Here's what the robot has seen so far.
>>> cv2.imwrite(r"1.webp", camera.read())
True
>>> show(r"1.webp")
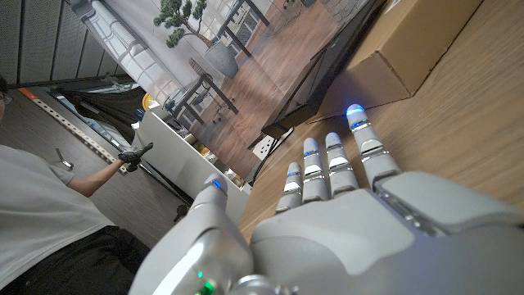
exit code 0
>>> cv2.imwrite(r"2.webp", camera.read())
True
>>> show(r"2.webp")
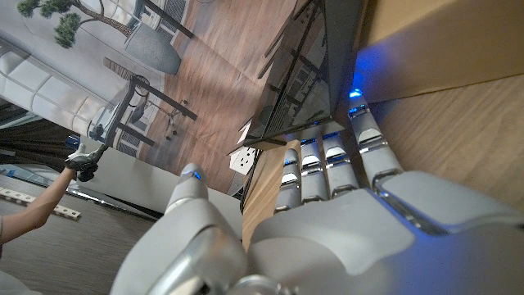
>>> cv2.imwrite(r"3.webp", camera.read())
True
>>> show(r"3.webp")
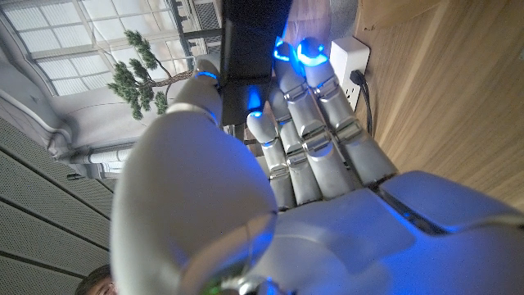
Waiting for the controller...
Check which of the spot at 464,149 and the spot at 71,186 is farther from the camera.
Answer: The spot at 71,186.
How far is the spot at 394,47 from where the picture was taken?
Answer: 28.0 centimeters.
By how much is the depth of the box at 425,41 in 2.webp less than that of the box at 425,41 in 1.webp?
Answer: 8.4 centimeters.
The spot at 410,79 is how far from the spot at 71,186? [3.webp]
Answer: 185.7 centimeters.
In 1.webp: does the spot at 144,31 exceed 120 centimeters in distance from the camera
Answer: No.
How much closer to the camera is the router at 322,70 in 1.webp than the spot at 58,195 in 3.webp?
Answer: 95.0 centimeters.
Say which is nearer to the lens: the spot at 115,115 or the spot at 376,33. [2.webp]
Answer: The spot at 376,33.
